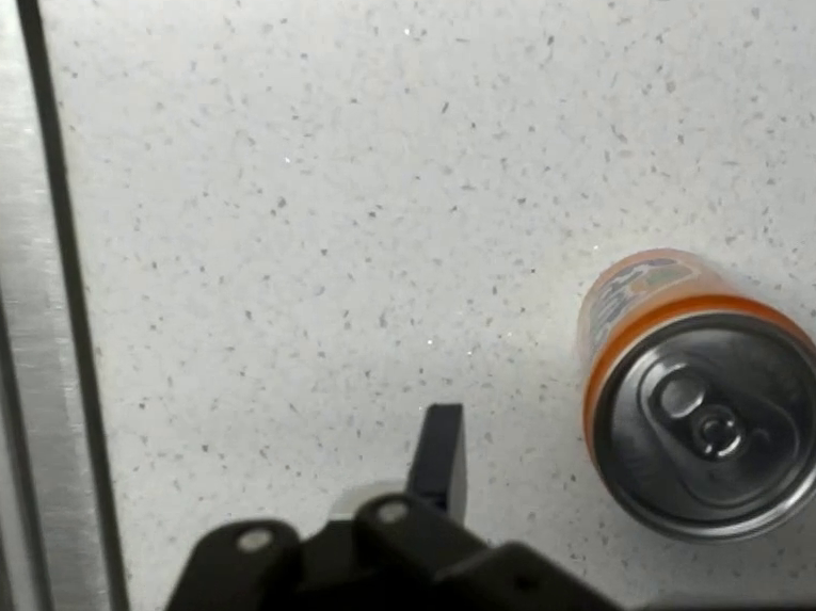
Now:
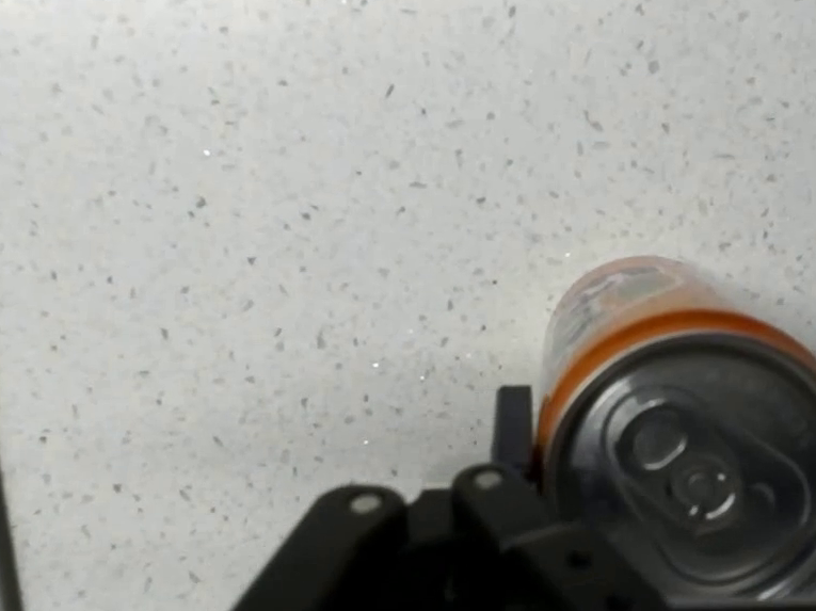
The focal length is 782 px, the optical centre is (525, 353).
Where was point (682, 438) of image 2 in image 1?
[700, 393]
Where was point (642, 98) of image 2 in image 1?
[661, 114]
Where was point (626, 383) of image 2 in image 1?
[655, 352]
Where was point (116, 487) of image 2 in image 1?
[204, 447]
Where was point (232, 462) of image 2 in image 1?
[305, 426]
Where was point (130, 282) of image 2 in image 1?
[220, 270]
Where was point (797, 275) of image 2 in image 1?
[792, 265]
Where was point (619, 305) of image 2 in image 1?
[647, 291]
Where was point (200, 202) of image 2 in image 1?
[280, 202]
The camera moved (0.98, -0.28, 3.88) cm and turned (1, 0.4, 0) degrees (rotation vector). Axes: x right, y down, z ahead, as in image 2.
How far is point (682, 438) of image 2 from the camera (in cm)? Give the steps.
Same point in image 1: (700, 393)
Lens distortion: small
Without the rotation = (700, 393) rotated by (-1, -0.4, 0) degrees = (694, 407)
Shift in y = 407 - 438 = -31 px
Pixels from centre = 407 - 353 = 54 px
Depth = (focal length * move down - pixels from centre * move ahead) / shift = (782 * (-0.28) - 54 * 3.88) / (-31) = (-218.96 - 209.52) / (-31) = -428.48 / (-31) = 13.8 cm
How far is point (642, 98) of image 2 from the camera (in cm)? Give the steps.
Same point in image 1: (661, 114)
Lens distortion: small
Without the rotation = (661, 114) rotated by (-1, -0.4, 0) degrees = (655, 129)
Shift in y = 129 - 98 = 31 px
Pixels from centre = 129 - 353 = -224 px
Depth = (focal length * move down - pixels from centre * move ahead) / shift = (782 * (-0.28) - (-224) * 3.88) / 31 = (-218.96 - (-869.12)) / 31 = 650.16 / 31 = 21.0 cm
